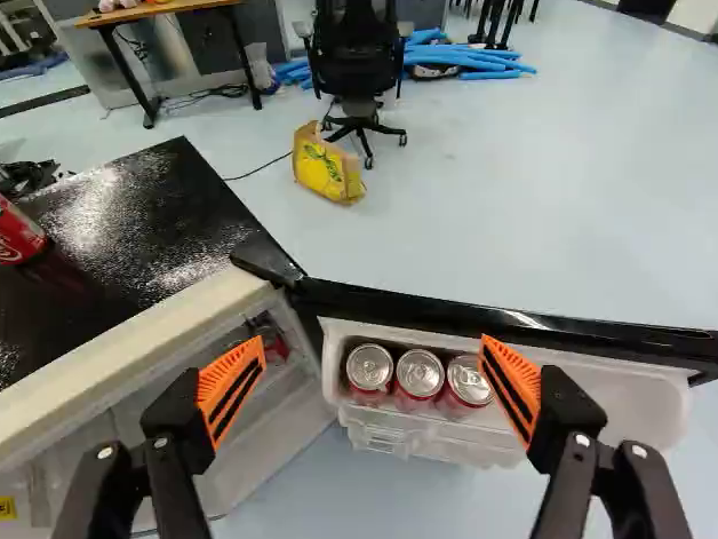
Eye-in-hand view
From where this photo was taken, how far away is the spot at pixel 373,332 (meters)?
Roughly 0.298 meters from the viewpoint.
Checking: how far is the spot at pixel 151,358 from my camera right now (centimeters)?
25.1 centimeters from the camera.
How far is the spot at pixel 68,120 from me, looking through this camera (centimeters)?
Looks like 246.1 centimeters.
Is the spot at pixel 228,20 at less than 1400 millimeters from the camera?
no
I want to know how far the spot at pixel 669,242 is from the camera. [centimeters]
136.1 centimeters from the camera.
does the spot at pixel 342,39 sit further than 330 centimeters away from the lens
no
